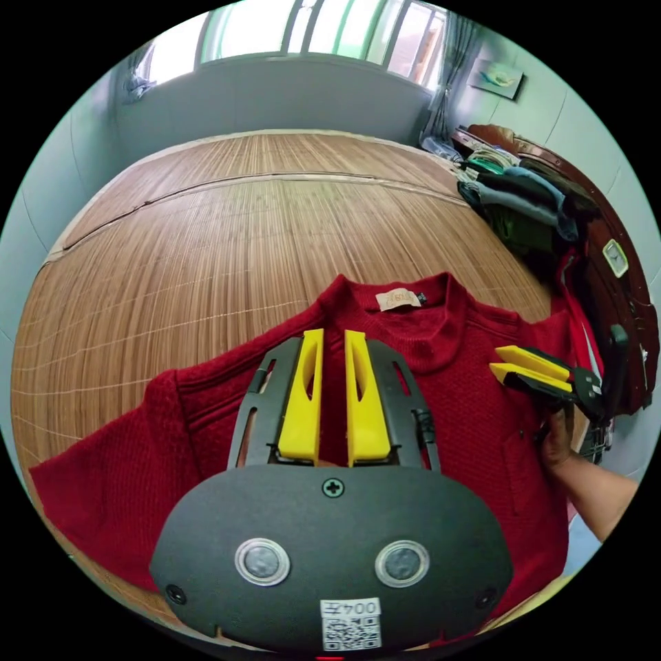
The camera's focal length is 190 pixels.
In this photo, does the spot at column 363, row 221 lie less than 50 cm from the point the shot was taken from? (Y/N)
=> Y
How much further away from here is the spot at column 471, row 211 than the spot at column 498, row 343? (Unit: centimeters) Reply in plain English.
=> The depth gap between the spot at column 498, row 343 and the farther spot at column 471, row 211 is 22 cm.
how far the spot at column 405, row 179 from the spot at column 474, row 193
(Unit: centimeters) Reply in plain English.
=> distance from the spot at column 405, row 179 to the spot at column 474, row 193 is roughly 26 cm
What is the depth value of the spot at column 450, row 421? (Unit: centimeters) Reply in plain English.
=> The distance between the lens and the spot at column 450, row 421 is 17 cm.
